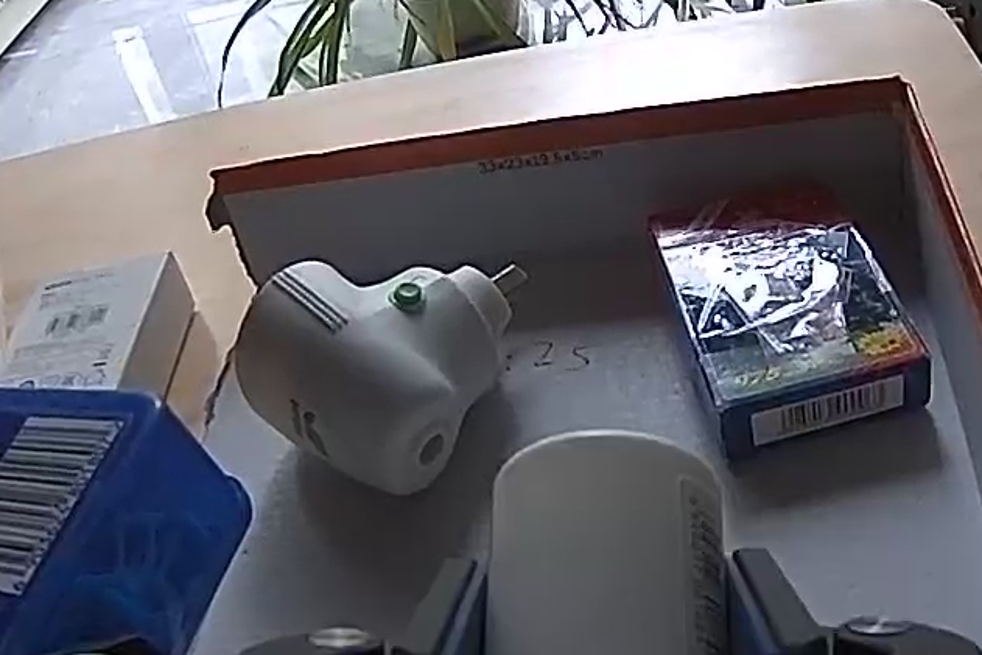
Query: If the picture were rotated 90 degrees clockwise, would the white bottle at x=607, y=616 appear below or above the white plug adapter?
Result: Below
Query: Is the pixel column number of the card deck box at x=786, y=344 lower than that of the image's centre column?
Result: No
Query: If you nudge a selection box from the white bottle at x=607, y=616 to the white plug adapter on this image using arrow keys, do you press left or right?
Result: Left
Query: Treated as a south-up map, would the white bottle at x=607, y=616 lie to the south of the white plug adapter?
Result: No
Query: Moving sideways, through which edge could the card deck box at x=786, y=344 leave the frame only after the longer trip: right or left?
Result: Left
